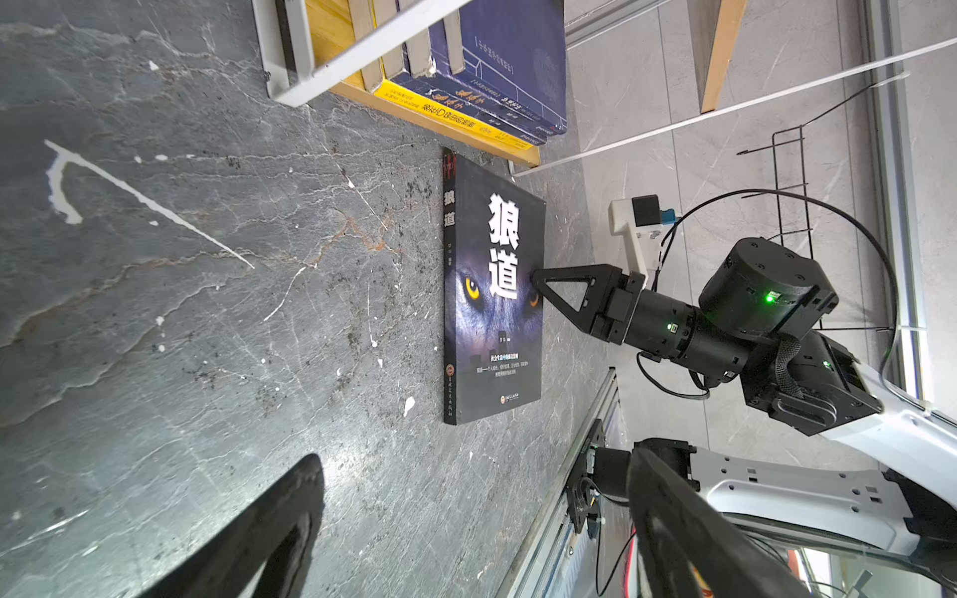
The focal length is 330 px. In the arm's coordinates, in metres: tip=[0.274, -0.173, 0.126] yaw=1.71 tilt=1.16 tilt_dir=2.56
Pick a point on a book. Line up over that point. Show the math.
Book: at (493, 217)
Where the gripper would land: (277, 444)
Gap right in the picture ≈ 0.160 m
Gap up in the picture ≈ 0.170 m
Picture right, in the arm's axes = (cos(yaw), sin(yaw)) = (cos(1.71), sin(1.71)) = (-0.139, 0.990)
Picture up, in the arm's axes = (-sin(yaw), cos(yaw)) = (-0.990, -0.139)
Move = gap right * picture right + gap up * picture up = 0.160 * (-0.139, 0.990) + 0.170 * (-0.990, -0.139) = (-0.191, 0.135) m
Goal = tip + move = (0.274, -0.173) + (-0.191, 0.135) = (0.083, -0.038) m
Distance to move = sqrt((-0.191)^2 + 0.135^2) = 0.234 m
Lined up before moving (within 0.02 m)? 0.234 >= 0.02, so no
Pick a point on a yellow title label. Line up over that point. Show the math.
Yellow title label: at (390, 90)
Where the gripper would land: (277, 444)
Gap right in the picture ≈ 0.006 m
Gap up in the picture ≈ 0.165 m
Picture right, in the arm's axes = (cos(yaw), sin(yaw)) = (cos(1.71), sin(1.71)) = (-0.139, 0.990)
Picture up, in the arm's axes = (-sin(yaw), cos(yaw)) = (-0.990, -0.139)
Move = gap right * picture right + gap up * picture up = 0.006 * (-0.139, 0.990) + 0.165 * (-0.990, -0.139) = (-0.164, -0.017) m
Goal = tip + move = (0.274, -0.173) + (-0.164, -0.017) = (0.110, -0.190) m
Distance to move = sqrt((-0.164)^2 + (-0.017)^2) = 0.165 m
Lined up before moving (within 0.02 m)? 0.165 >= 0.02, so no
